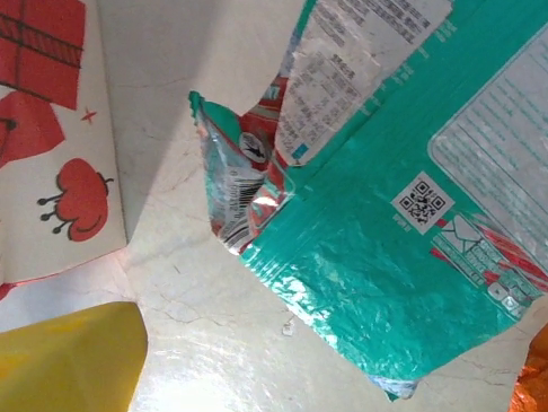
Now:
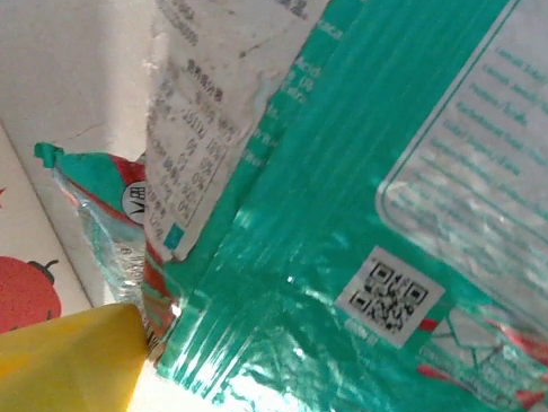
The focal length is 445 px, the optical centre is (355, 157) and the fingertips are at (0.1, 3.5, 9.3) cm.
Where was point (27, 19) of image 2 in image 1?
out of view
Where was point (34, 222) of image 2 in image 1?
[105, 145]
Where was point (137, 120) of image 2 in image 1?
[219, 79]
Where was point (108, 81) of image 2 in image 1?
[207, 49]
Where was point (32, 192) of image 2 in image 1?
[110, 122]
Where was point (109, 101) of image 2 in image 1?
[203, 63]
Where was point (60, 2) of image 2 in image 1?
out of view
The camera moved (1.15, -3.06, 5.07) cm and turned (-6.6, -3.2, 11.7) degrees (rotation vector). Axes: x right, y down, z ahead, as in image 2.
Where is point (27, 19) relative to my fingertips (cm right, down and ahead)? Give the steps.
Same point in image 1: out of view, so can't triangulate
Depth ~ 13.0 cm
Right of the camera = (x - centre x) * depth / focal length = (27 - 355) * 13.0 / 445 = -9.6 cm
Down from the camera = (y - centre y) * depth / focal length = (19 - 157) * 13.0 / 445 = -4.0 cm
Offset = (right, down, depth) - fingertips = (-9.6, -4.0, 13.0) - (0.1, 3.5, 9.3) = (-9.7, -7.5, 3.7) cm
If I closed now, would that point be between the fingertips? no
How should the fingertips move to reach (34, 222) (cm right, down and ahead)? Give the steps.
Same point in image 1: (105, 145)
Lens distortion: small
Corrected for the turn = (105, 145) rotated by (6.6, 3.2, -11.7) degrees = (133, 142)
Parallax in x = 133 - 34 = 99 px
Pixels from centre = 133 - 355 = -222 px
Depth = (focal length * move right - pixels from centre * move ahead) / parallax = (445 * 1.15 - (-222) * 5.07) / 99 = (511.75 - (-1125.54)) / 99 = 1637.29 / 99 = 16.5 cm
Right of the camera ~ -12.1 cm
Down from the camera ~ 2.5 cm
Offset = (right, down, depth) - fingertips = (-12.1, 2.5, 16.5) - (0.1, 3.5, 9.3) = (-12.2, -1.0, 7.2) cm
If I closed now, would that point be between the fingertips? no
